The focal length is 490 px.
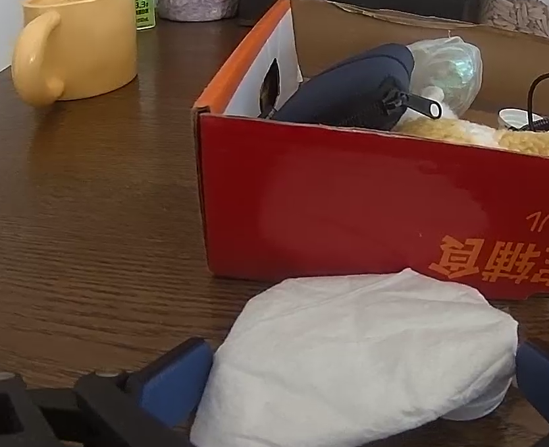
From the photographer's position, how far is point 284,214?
0.174 m

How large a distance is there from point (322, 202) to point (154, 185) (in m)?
0.122

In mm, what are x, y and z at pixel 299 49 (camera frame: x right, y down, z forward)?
(16, -132, 361)

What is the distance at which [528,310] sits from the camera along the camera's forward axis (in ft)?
0.603

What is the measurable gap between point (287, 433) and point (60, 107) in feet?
1.037

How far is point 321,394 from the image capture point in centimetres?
12.8

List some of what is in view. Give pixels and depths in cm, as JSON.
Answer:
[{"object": "yellow mug", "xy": [74, 43], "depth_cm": 32.6}, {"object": "dark blue pouch", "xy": [357, 86], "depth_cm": 19.0}, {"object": "red cardboard box", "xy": [436, 211], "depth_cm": 16.3}]

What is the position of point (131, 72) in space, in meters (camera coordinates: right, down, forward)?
(-0.121, -0.121, 0.381)

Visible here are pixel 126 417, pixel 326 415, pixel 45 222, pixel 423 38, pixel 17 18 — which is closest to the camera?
pixel 126 417

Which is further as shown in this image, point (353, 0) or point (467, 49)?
point (353, 0)

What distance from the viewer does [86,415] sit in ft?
0.285

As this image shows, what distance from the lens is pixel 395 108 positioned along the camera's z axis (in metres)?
0.185

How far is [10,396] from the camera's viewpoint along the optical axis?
0.083m

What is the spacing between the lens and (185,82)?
1.257ft

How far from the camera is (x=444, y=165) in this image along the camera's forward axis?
5.97 inches

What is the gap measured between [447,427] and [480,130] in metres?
0.116

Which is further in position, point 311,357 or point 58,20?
point 58,20

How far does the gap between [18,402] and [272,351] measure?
0.252 ft
